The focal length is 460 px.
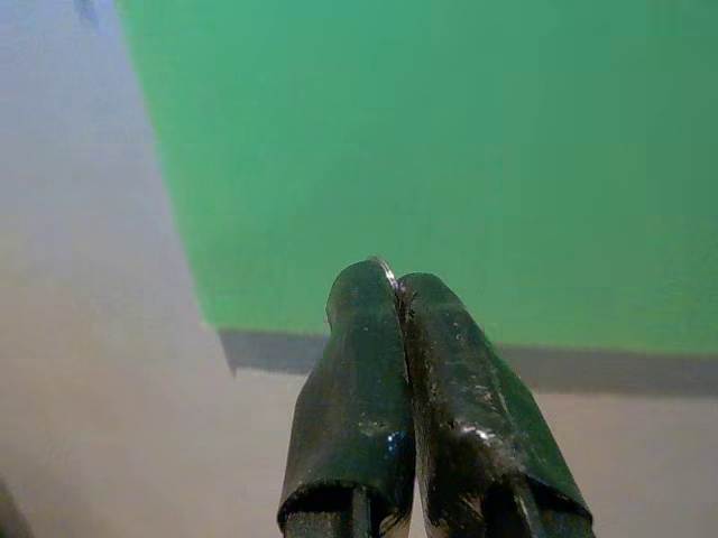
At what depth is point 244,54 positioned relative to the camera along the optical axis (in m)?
0.235

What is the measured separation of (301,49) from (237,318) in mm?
188

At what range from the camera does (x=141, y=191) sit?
1.011 ft

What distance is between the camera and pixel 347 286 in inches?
3.27

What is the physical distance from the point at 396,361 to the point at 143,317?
359 millimetres

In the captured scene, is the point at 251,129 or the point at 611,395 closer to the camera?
the point at 251,129

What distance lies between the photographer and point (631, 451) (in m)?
0.333

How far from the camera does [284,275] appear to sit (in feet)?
0.983

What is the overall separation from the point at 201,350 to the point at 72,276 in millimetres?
120

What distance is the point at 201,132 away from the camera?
0.863 feet

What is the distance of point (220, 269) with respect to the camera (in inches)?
12.25

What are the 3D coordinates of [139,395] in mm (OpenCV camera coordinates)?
(-207, 123, 427)

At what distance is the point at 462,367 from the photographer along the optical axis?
6.3cm

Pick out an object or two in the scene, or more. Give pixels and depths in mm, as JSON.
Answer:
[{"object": "keys", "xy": [386, 270], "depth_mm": 92}]

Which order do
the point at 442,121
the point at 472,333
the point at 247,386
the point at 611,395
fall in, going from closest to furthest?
the point at 472,333, the point at 442,121, the point at 611,395, the point at 247,386

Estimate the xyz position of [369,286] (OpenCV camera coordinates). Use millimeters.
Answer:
(2, 4, 81)

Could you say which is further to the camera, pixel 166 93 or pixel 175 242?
pixel 175 242

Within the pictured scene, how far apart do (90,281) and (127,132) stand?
0.472ft
